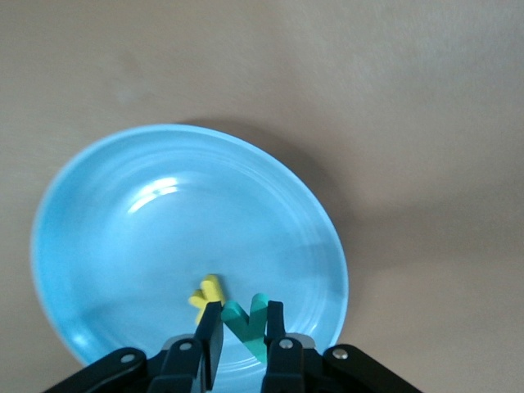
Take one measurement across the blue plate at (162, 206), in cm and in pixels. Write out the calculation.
Actual size ≈ 18.6 cm
Opposite edges: (32, 248), (336, 232)
Size in the image = √((336 - 32)² + (248 - 232)²) = 304 px
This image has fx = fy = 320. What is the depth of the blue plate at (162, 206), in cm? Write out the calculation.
Depth = focal length × actual size / size in the image = 320 × 18.6 / 304 = 19.6 cm
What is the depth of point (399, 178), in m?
0.187
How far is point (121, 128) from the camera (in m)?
0.197
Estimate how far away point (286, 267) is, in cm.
20.3
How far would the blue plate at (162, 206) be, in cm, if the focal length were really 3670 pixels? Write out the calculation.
Depth = focal length × actual size / size in the image = 3670 × 18.6 / 304 = 224.5 cm
